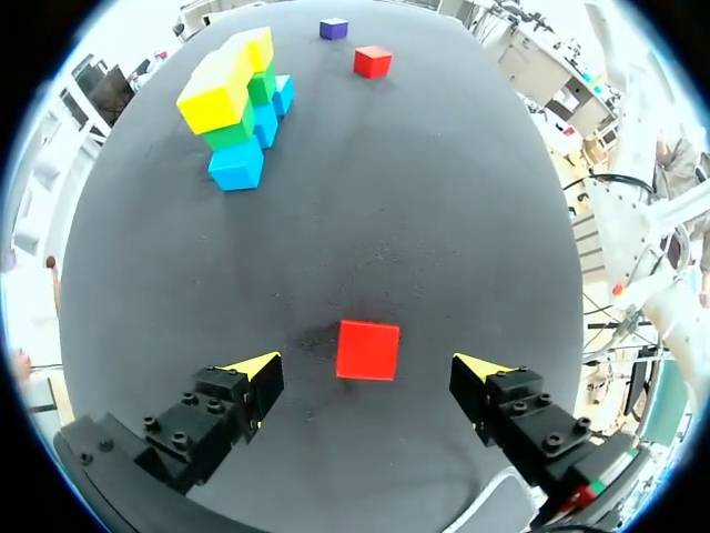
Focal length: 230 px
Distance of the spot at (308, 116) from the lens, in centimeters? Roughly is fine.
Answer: Close to 17 cm.
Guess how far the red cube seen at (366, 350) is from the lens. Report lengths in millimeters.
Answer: 116 mm, roughly.
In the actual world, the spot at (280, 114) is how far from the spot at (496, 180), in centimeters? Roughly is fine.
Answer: About 21 cm.
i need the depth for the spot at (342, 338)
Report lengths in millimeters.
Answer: About 115 mm.
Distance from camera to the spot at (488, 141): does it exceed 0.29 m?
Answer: no
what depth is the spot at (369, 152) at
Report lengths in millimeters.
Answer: About 174 mm.
